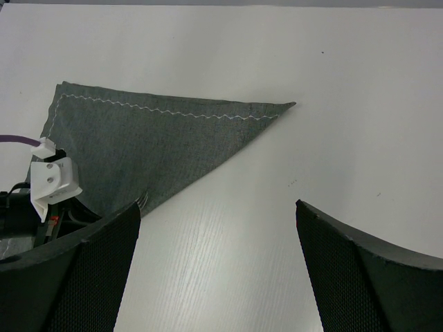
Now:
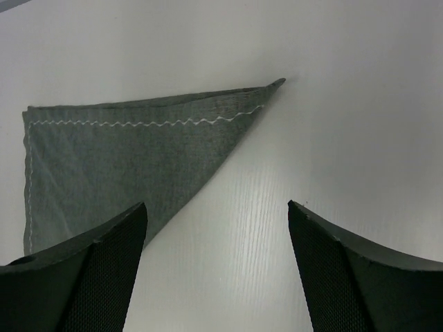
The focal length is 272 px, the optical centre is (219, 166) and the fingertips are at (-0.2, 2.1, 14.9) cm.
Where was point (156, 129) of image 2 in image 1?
[191, 119]
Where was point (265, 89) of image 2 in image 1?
[283, 105]
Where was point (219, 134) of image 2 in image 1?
[247, 127]
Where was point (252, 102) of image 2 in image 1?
[275, 110]
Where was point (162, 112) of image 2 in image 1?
[200, 108]
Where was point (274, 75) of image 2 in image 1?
[285, 99]
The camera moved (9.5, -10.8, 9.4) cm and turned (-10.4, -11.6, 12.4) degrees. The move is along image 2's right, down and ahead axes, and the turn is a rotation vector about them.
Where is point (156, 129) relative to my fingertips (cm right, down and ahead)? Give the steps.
Same point in image 1: (191, 119)
Lens distortion: small
Without the rotation = (191, 119) rotated by (10.4, 11.6, -12.4) degrees = (231, 68)
Shift in x = 231 - 156 = 75 px
Pixels from centre = 231 - 219 = 12 px
Depth = (focal length * move right - pixels from centre * move ahead) / shift = (272 * 9.5 - 12 * 9.4) / 75 = (2584 - 112.8) / 75 = 2471.2 / 75 = 32.9 cm
Right of the camera = (x - centre x) * depth / focal length = (156 - 219) * 32.9 / 272 = -7.6 cm
Down from the camera = (y - centre y) * depth / focal length = (129 - 166) * 32.9 / 272 = -4.5 cm
Offset = (right, down, depth) - fingertips = (-7.6, -4.5, 32.9) - (-0.2, 2.1, 14.9) = (-7.4, -6.6, 18.0) cm
Between the fingers? no
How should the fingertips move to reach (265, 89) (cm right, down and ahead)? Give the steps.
Same point in image 1: (283, 105)
Lens distortion: small
Without the rotation = (283, 105) rotated by (10.4, 11.6, -12.4) degrees = (328, 23)
Shift in y = 23 - 89 = -66 px
Pixels from centre = 23 - 166 = -143 px
Depth = (focal length * move down - pixels from centre * move ahead) / shift = (272 * (-10.8) - (-143) * 9.4) / (-66) = (-2937.6 - (-1344.2)) / (-66) = -1593.4 / (-66) = 24.1 cm
Right of the camera = (x - centre x) * depth / focal length = (265 - 219) * 24.1 / 272 = 4.1 cm
Down from the camera = (y - centre y) * depth / focal length = (89 - 166) * 24.1 / 272 = -6.8 cm
Offset = (right, down, depth) - fingertips = (4.1, -6.8, 24.1) - (-0.2, 2.1, 14.9) = (4.3, -8.9, 9.2) cm
Between the fingers? no
